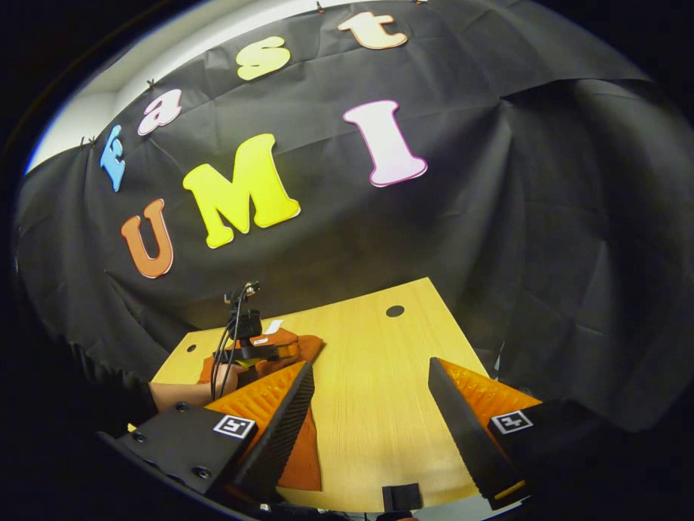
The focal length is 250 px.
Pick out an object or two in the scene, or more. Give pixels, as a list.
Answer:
- garment (305, 452)

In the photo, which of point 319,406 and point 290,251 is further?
point 290,251

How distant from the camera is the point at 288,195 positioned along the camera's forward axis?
27.06 inches

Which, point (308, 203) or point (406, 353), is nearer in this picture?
point (406, 353)

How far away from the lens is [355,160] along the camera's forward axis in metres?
0.648

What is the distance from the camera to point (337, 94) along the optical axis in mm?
589

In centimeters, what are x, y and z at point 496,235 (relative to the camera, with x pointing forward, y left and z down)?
(70.3, -50.6, -9.8)

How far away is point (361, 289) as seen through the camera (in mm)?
817

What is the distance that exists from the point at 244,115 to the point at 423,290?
2.934 feet

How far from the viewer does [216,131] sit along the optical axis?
62.8 cm

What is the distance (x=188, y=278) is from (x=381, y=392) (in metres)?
0.796

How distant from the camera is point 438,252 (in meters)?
0.751

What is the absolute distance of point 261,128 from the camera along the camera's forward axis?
0.628 m

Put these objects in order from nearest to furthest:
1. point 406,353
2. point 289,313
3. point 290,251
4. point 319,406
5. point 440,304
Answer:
point 319,406, point 406,353, point 440,304, point 290,251, point 289,313

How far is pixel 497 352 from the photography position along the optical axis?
0.844m

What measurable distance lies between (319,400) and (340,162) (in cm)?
69.9

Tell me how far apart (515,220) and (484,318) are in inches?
17.81

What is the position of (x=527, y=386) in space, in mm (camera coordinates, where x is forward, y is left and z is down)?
(645, -716, 588)
